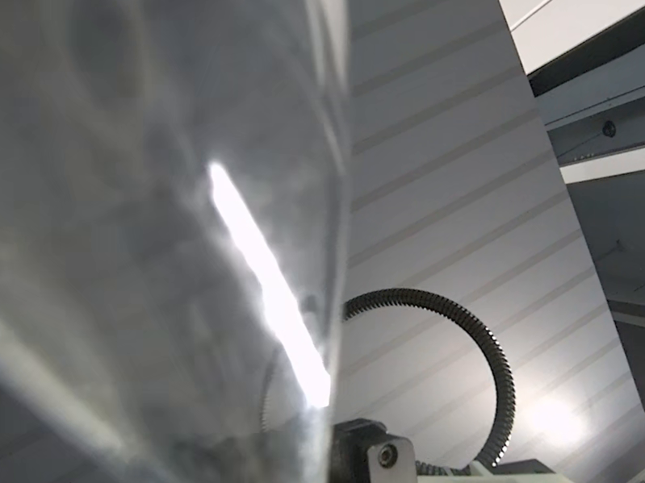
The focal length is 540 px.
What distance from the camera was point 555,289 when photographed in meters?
0.726

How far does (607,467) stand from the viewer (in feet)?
2.446

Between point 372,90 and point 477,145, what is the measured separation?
0.152 metres

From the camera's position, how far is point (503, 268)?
71.4 cm

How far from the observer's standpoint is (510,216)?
71.4cm

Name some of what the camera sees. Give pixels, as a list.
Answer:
- bowl [30, 149]

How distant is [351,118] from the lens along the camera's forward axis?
2.248 feet

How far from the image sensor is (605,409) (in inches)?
29.22

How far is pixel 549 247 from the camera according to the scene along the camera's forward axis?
0.723 metres

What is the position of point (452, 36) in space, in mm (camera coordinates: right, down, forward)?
(171, -243, 701)

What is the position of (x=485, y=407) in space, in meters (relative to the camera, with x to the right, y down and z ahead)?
(0.228, 0.217, 0.714)

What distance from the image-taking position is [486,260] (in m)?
0.710
